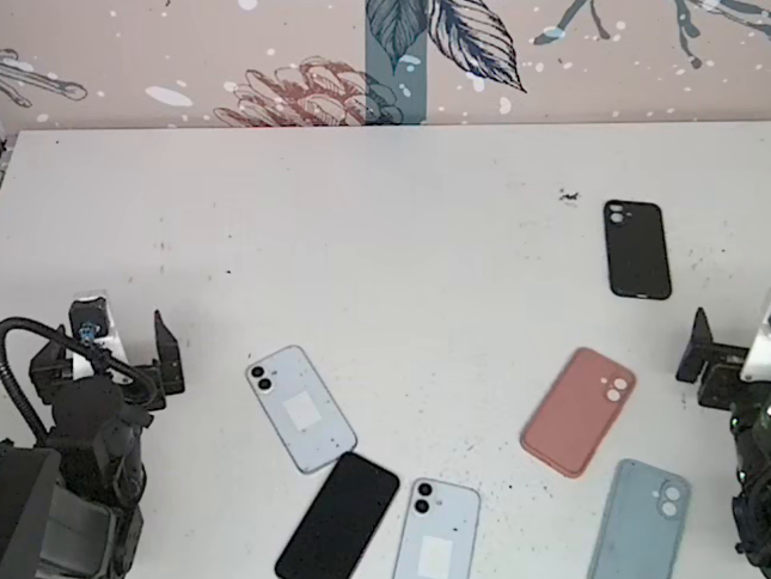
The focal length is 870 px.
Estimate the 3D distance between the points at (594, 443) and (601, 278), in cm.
22.5
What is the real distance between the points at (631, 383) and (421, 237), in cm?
31.0
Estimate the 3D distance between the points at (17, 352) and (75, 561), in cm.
27.4
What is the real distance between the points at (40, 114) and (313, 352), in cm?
56.3
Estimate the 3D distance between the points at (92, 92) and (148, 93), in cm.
8.0
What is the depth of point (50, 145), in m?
1.247
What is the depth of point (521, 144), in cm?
122.9
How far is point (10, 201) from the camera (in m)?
1.188
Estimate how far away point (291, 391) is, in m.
0.977
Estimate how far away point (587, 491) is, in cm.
90.5
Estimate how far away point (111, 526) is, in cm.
68.9
